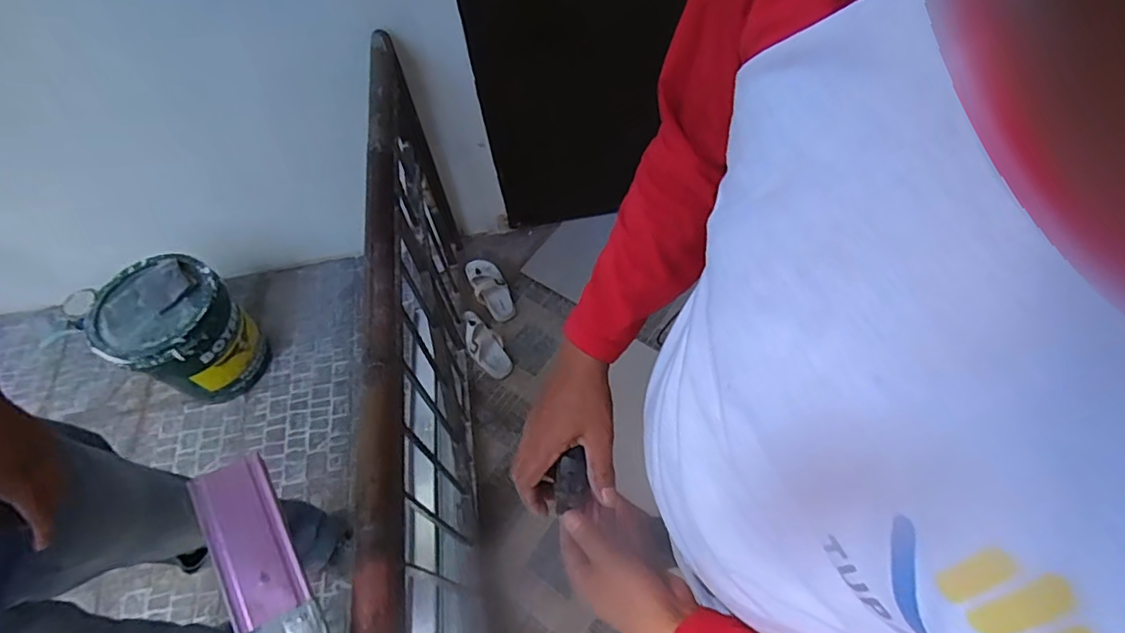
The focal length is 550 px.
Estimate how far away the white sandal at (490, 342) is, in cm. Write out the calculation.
Edges: (463, 314), (511, 373)
Physical size ≈ 22.3 cm
Size in pixels = √((511 − 463)² + (373 − 314)²) = 76 px
Depth = focal length × physical size ÷ size in pixels = 550 × 22.3 ÷ 76 = 161.4 cm
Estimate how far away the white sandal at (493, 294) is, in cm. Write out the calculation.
Edges: (475, 259), (507, 321)
Physical size ≈ 21.7 cm
Size in pixels = √((507 − 475)² + (321 − 259)²) = 70 px
Depth = focal length × physical size ÷ size in pixels = 550 × 21.7 ÷ 70 = 170.5 cm
